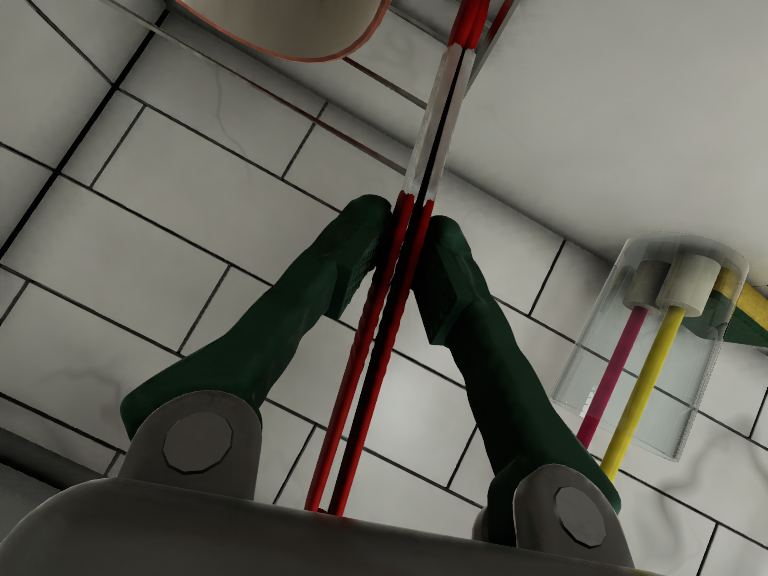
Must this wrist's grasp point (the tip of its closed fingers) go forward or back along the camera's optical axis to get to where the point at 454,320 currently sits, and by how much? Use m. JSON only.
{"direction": "back", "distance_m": 0.028}

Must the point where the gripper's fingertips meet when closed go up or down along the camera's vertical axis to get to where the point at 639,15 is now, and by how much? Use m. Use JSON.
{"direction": "up", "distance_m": 0.112}

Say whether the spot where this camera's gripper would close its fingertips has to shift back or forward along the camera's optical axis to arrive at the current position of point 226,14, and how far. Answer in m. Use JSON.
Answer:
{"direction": "forward", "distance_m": 0.053}

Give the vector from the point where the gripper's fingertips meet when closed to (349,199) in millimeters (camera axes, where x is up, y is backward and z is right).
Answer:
(74, -237, -42)

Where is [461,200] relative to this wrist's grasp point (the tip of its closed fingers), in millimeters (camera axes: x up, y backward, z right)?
(77, -252, 78)

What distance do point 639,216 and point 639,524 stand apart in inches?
13.13

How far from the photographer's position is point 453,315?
0.342 ft

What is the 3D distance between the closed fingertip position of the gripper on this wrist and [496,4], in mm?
164

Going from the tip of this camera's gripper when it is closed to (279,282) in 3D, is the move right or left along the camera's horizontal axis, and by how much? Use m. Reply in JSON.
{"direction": "left", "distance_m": 0.031}

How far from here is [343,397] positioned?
0.132 metres

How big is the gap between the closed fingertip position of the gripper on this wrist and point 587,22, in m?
0.163

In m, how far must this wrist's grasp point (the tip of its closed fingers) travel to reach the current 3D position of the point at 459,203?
0.273

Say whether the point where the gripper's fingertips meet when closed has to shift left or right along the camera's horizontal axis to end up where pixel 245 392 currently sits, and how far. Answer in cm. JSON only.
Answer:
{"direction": "left", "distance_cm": 3.1}

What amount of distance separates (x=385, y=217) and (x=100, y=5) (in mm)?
370

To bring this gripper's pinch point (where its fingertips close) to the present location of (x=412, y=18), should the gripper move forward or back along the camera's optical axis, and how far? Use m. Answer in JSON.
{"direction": "forward", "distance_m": 0.095}

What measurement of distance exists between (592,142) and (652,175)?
50mm

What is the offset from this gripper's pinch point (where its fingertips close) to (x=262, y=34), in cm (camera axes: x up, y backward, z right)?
(11.5, -5.2, -7.0)

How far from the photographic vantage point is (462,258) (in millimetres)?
117

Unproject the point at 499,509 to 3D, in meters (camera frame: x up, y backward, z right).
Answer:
(-0.044, -0.070, 0.023)

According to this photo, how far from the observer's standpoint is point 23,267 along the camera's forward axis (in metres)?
0.330
